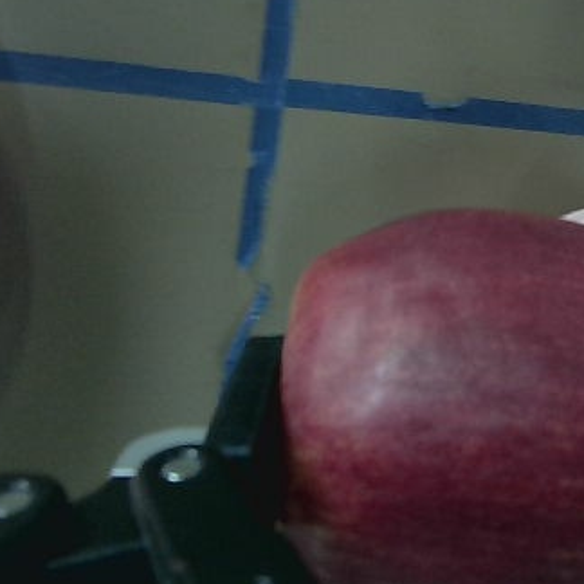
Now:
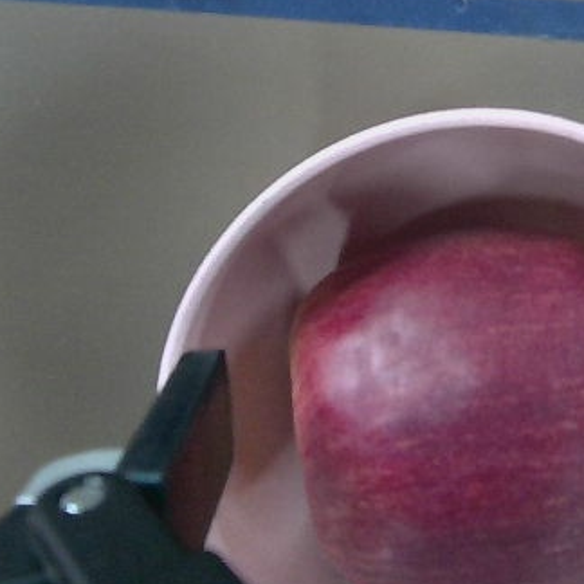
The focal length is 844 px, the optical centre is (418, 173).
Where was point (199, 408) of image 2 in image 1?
on the gripper
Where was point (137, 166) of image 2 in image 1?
[397, 219]
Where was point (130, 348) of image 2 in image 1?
hidden
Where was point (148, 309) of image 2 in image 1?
hidden
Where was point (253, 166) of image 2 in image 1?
hidden
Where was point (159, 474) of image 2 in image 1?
on the gripper
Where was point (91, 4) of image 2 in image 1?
[379, 115]
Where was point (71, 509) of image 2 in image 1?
on the gripper
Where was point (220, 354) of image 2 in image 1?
on the gripper
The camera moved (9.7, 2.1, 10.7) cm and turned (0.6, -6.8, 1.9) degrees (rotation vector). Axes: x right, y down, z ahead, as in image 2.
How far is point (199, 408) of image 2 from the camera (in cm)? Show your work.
Same point in image 1: it moves with the camera, so can't triangulate
Depth ≈ 12.7 cm
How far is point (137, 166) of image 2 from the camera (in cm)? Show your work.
Same point in image 1: (397, 219)
Lens distortion: small
Corrected for the turn = (397, 219) rotated by (-0.6, 6.8, -1.9) degrees = (499, 227)
Parallax in x = 499 - 137 = 362 px
Pixels from centre = 499 - 418 = 81 px
Depth = (focal length * move right - pixels from centre * move ahead) / parallax = (844 * 9.7 - 81 * 10.7) / 362 = (8186.8 - 866.7) / 362 = 7320.1 / 362 = 20.2 cm
